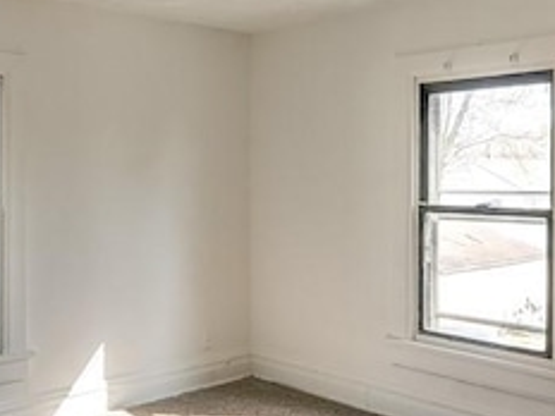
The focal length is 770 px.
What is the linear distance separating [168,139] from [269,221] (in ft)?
2.87

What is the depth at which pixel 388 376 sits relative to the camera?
4.35m

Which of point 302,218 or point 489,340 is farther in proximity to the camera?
point 302,218

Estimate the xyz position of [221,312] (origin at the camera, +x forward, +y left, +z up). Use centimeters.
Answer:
(496, 38, -67)

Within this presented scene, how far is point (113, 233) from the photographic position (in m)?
4.30

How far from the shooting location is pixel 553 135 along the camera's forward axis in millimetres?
3676

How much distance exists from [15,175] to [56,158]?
28 cm

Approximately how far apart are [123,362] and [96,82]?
1.61 metres

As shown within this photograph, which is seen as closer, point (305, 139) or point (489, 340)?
point (489, 340)

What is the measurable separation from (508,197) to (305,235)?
131 centimetres

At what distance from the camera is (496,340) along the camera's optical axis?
156 inches

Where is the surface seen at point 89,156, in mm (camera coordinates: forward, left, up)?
(4148, 1052, 286)

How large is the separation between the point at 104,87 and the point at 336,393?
2237mm

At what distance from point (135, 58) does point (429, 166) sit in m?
1.76

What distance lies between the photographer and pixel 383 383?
4.37 meters

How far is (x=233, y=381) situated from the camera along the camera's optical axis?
497cm

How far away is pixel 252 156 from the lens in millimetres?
5048

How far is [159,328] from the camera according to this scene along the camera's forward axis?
4.57 m

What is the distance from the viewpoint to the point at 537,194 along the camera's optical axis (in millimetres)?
3791

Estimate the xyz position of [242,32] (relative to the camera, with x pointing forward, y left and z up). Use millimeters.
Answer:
(4922, 240, 1134)
